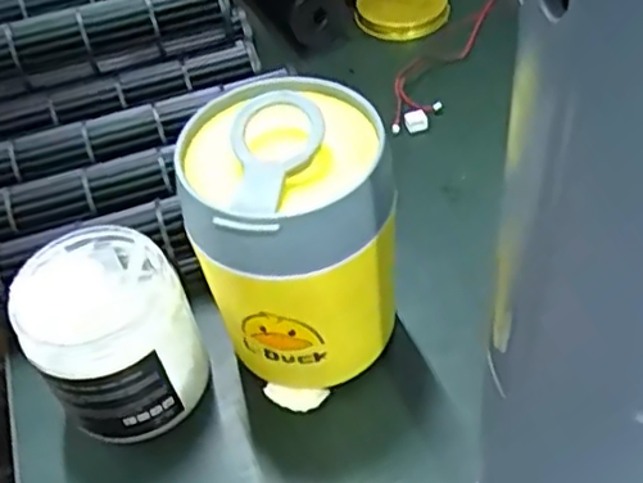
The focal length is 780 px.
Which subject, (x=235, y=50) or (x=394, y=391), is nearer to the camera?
(x=394, y=391)

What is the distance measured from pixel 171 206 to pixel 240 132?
11.1 cm

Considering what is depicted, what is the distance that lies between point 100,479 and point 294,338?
11.7 centimetres

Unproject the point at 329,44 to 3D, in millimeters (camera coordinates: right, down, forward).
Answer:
(6, -152, 602)

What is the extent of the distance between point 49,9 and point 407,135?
249mm

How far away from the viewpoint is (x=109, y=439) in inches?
15.04

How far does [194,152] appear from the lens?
1.122 ft

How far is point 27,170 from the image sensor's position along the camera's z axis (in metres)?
0.486

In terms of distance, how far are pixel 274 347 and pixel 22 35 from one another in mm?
287

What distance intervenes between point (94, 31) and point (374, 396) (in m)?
0.302

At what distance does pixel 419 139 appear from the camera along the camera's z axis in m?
0.524

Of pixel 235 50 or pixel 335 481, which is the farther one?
pixel 235 50

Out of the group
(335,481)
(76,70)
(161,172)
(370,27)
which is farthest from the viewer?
(370,27)

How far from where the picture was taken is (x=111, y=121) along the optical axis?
501mm

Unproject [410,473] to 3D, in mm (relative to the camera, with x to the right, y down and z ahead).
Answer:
(41, 108, 362)

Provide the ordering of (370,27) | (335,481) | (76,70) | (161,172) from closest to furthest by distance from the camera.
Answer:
(335,481) → (161,172) → (76,70) → (370,27)

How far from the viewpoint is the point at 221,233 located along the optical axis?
31.0 cm

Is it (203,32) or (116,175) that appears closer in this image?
(116,175)

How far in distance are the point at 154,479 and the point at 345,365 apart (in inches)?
4.15

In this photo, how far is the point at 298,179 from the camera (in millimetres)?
319

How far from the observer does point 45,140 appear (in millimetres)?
496

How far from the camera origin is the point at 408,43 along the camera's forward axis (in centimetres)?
59.1

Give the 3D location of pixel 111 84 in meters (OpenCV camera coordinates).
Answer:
(-0.142, -0.106, 0.532)
